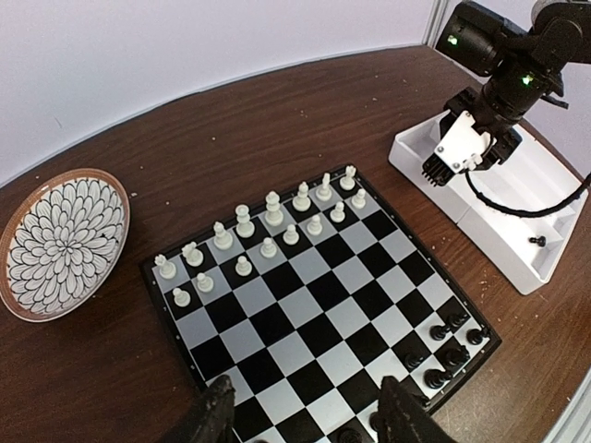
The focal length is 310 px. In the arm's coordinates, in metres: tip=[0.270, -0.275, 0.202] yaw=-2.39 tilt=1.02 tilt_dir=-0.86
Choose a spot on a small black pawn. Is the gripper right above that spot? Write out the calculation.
Small black pawn: at (438, 331)
Where the gripper would land: (292, 405)
Offset right in the image ≈ 0.139 m
Offset up in the image ≈ 0.063 m
Image right, in the arm's axes = (cos(yaw), sin(yaw)) = (cos(-2.39), sin(-2.39)) = (-0.731, -0.683)
Image up, in the arm's axes = (-sin(yaw), cos(yaw)) = (0.683, -0.731)
Move = offset right · image right + offset up · image up = 0.139 · (-0.731, -0.683) + 0.063 · (0.683, -0.731) = (-0.059, -0.141) m
New position = tip + move = (0.270, -0.275) + (-0.059, -0.141) = (0.211, -0.416) m
Length of the move = √((-0.059)² + (-0.141)²) = 0.153 m
Lined up (within 0.02 m)? 0.153 ≥ 0.02, so no
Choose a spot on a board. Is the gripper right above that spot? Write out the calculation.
Board: at (327, 317)
Where the gripper would land: (292, 405)
Offset right in the image ≈ 0.031 m
Offset up in the image ≈ 0.082 m
Image right, in the arm's axes = (cos(yaw), sin(yaw)) = (cos(-2.39), sin(-2.39)) = (-0.731, -0.683)
Image up, in the arm's axes = (-sin(yaw), cos(yaw)) = (0.683, -0.731)
Move = offset right · image right + offset up · image up = 0.031 · (-0.731, -0.683) + 0.082 · (0.683, -0.731) = (0.033, -0.081) m
New position = tip + move = (0.270, -0.275) + (0.033, -0.081) = (0.303, -0.356) m
Length of the move = √(0.033² + (-0.081)²) = 0.087 m
Lined up (within 0.02 m)? 0.087 ≥ 0.02, so no
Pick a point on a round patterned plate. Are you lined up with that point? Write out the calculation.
Round patterned plate: at (62, 242)
Where the gripper would land: (292, 405)
Offset right in the image ≈ -0.293 m
Offset up in the image ≈ 0.148 m
Image right, in the arm's axes = (cos(yaw), sin(yaw)) = (cos(-2.39), sin(-2.39)) = (-0.731, -0.683)
Image up, in the arm's axes = (-sin(yaw), cos(yaw)) = (0.683, -0.731)
Move = offset right · image right + offset up · image up = -0.293 · (-0.731, -0.683) + 0.148 · (0.683, -0.731) = (0.315, 0.092) m
New position = tip + move = (0.270, -0.275) + (0.315, 0.092) = (0.585, -0.183) m
Length of the move = √(0.315² + 0.092²) = 0.328 m
Lined up (within 0.02 m)? 0.328 ≥ 0.02, so no
